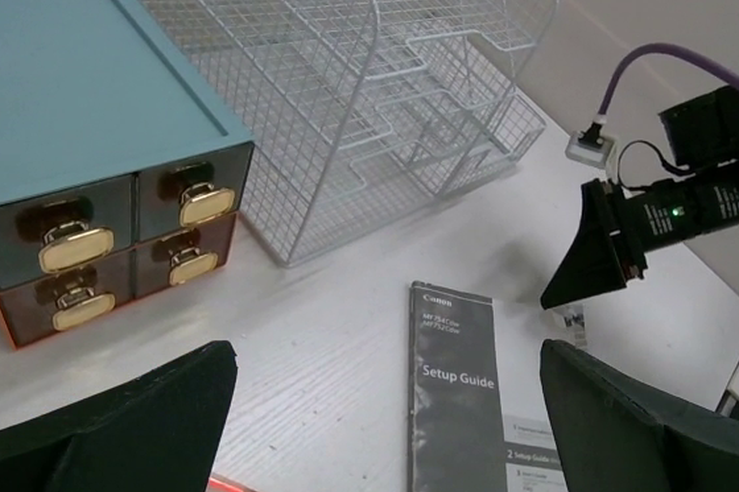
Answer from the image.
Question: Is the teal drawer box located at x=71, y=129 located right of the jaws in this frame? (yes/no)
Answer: No

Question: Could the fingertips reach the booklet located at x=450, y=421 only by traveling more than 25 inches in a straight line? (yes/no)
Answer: No

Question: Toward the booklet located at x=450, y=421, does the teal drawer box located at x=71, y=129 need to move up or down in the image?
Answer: down

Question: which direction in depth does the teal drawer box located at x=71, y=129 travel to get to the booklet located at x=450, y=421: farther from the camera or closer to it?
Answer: farther

